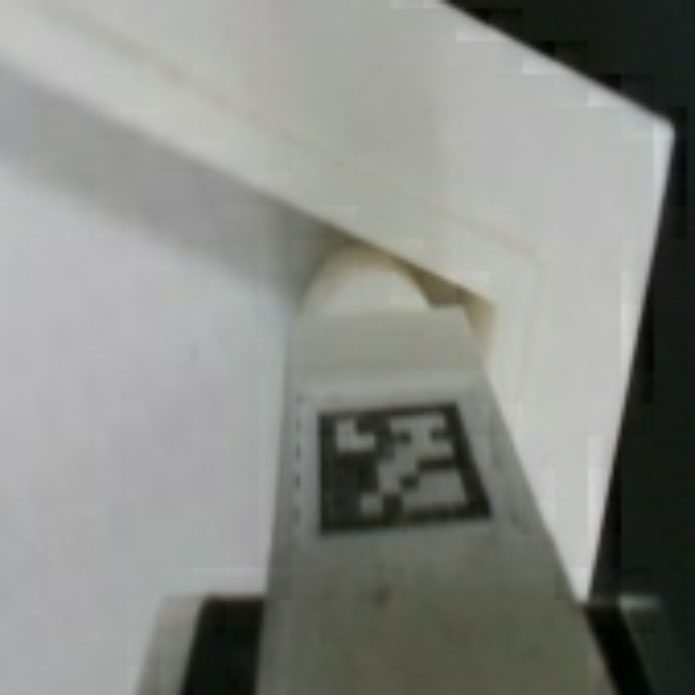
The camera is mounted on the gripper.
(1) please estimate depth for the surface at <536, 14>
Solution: about 140 millimetres
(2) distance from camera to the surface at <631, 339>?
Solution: about 121 millimetres
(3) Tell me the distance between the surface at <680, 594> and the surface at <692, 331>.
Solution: about 37 millimetres
